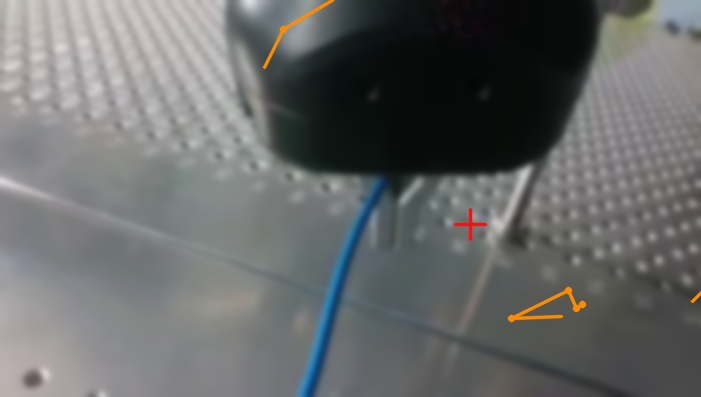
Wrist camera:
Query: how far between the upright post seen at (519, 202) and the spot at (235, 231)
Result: 12.8 cm
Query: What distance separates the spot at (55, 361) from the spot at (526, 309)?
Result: 16.6 cm
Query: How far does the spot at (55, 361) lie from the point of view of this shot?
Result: 15.3 cm
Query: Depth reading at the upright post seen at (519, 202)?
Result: 23.1 cm
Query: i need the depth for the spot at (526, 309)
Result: 20.1 cm
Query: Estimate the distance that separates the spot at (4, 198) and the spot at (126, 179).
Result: 4.8 cm
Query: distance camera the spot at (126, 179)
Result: 23.4 cm
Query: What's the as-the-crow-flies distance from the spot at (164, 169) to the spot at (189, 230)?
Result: 5.1 cm
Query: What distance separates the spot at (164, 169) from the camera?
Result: 24.5 cm
